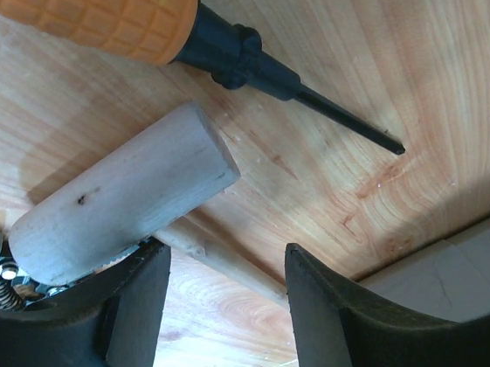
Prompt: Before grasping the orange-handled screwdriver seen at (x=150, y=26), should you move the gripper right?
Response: No.

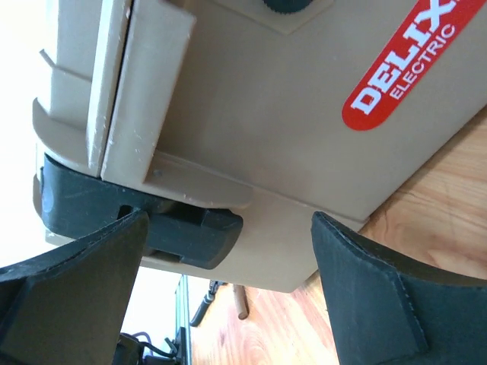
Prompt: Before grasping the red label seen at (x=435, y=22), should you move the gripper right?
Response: Yes.

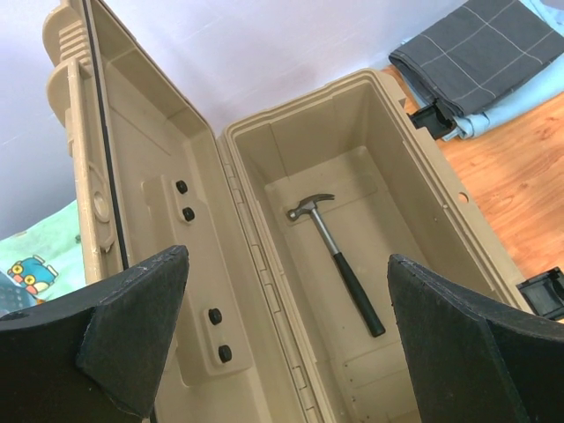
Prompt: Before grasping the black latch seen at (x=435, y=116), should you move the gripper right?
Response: Yes.

